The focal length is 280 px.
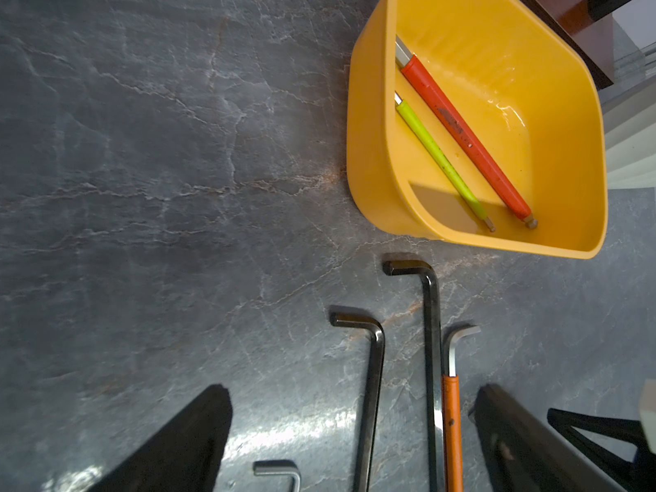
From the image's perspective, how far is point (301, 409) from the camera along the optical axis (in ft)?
0.547

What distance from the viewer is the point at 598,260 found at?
352mm

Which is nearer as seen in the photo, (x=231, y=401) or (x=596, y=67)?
(x=231, y=401)

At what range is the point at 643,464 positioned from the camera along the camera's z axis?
0.189 m

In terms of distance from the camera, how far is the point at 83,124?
13.3cm

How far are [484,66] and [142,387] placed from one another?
318 millimetres

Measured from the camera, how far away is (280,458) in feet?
0.525

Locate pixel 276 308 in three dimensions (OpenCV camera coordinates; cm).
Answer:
(-2.9, 3.4, 16.4)

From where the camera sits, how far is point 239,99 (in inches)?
6.38

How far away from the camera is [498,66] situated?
8.97 inches

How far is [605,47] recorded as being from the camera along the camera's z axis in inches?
14.59

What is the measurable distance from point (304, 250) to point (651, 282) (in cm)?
64.4

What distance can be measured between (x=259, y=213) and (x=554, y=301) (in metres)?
0.335

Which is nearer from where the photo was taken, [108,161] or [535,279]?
[108,161]

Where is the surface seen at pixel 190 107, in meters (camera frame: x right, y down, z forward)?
(-0.072, -0.069, 0.151)

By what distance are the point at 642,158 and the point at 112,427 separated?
518 mm

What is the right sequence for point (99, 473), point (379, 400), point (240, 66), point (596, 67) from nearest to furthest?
point (99, 473), point (240, 66), point (379, 400), point (596, 67)
